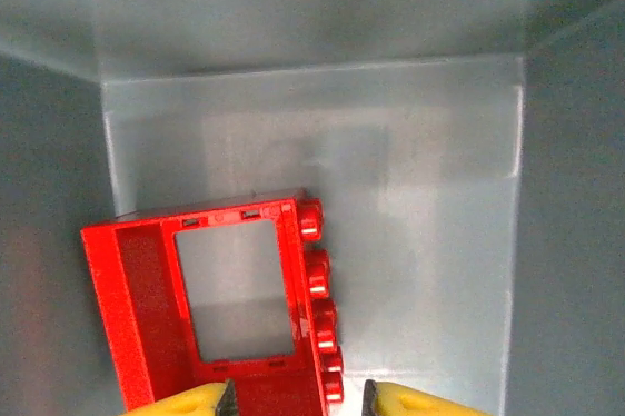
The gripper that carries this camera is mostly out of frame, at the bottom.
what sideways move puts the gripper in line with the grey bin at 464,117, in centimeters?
From here, 4.9 cm to the right.
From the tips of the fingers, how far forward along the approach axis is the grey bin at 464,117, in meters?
0.064 m ahead.
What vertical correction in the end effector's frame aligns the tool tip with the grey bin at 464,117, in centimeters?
You'd move 4.8 cm up.
